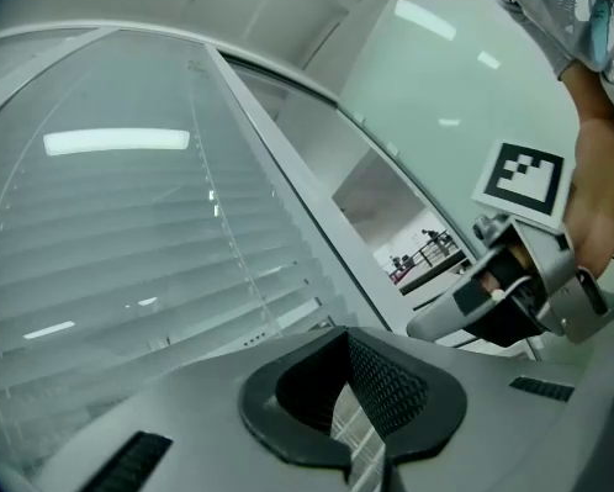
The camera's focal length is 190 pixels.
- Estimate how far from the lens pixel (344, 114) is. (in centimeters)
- That's 99.4 centimeters.
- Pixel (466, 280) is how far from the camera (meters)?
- Close to 0.108 meters.
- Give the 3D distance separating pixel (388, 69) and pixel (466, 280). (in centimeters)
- It comes to 115.2 centimeters.
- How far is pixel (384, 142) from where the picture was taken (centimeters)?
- Close to 87.1 centimeters.
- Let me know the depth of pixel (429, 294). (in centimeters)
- Around 142.1 centimeters.
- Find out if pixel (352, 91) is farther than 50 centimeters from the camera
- Yes
